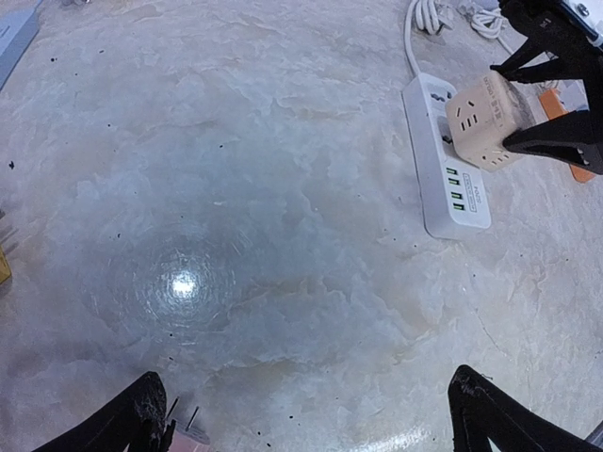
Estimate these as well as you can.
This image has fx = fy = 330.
- pixel (131, 209) distance to camera: 199 millimetres
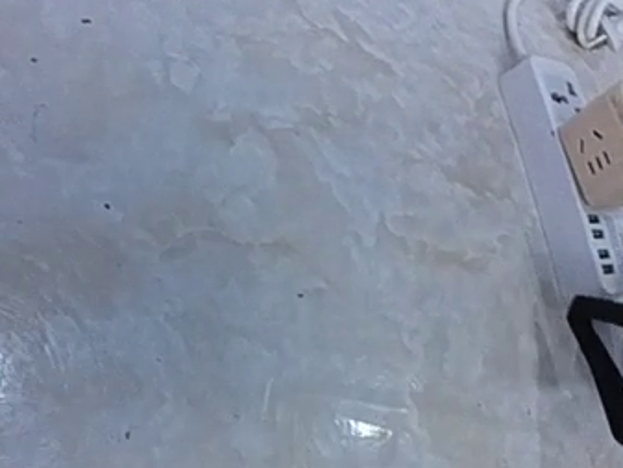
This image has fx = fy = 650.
- pixel (43, 234) distance to camera: 234 millimetres
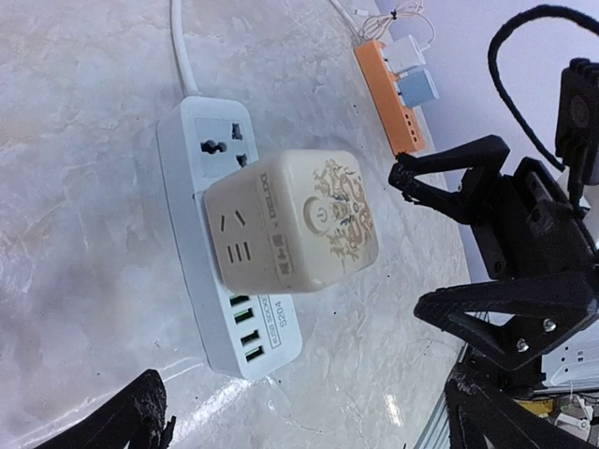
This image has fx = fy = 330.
- pixel (235, 221) distance to camera: 139 millimetres
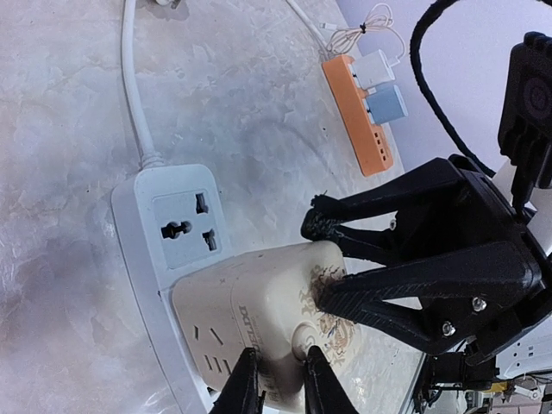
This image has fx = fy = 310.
- pixel (494, 240) distance to camera: 105 millimetres
